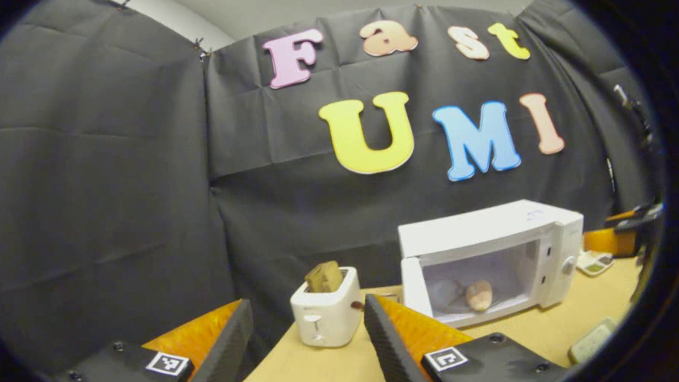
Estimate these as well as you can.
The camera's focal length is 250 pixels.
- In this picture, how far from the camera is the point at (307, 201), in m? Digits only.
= 0.874
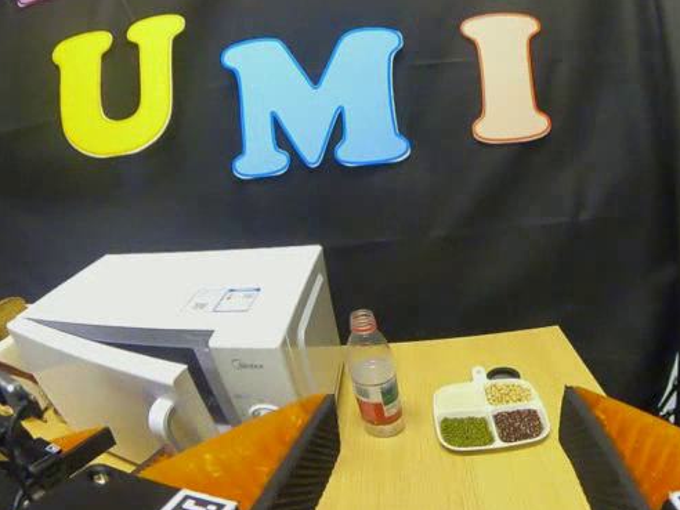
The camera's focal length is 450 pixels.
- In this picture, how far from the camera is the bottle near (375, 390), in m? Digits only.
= 0.535
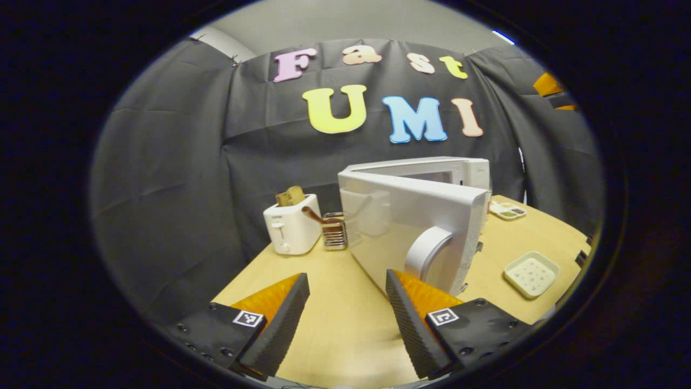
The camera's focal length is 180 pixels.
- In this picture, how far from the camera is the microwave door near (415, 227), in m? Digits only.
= 0.173
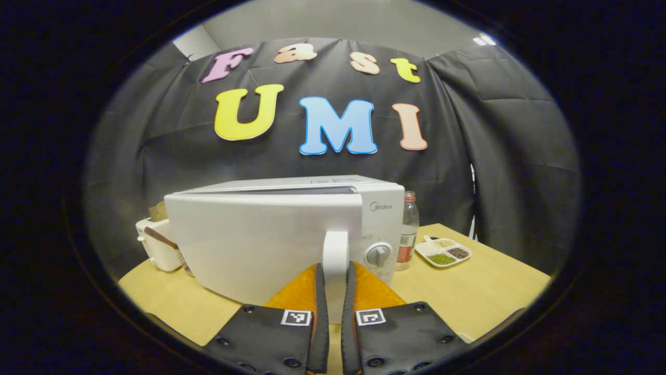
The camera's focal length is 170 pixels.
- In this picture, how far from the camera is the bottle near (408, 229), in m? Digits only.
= 0.348
